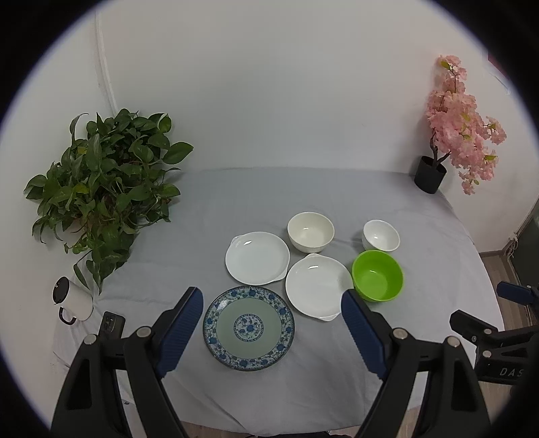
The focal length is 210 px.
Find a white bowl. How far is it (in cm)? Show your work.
Location: (311, 231)
Opposite edges: (294, 216), (325, 246)
Span in the image = sqrt((325 - 294)^2 + (246 - 216)^2) = 43 px
Real span: about 11.1 cm
Depth = focal length * real span / span in the image = 210 * 11.1 / 43 = 54.2 cm
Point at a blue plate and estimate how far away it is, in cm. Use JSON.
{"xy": [249, 323], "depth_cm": 38.6}
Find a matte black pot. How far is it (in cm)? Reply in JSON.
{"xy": [427, 178], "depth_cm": 61.5}
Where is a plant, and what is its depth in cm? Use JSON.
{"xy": [107, 184], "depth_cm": 41.7}
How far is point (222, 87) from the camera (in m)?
0.53
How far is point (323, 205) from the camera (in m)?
0.60
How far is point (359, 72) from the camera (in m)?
0.46
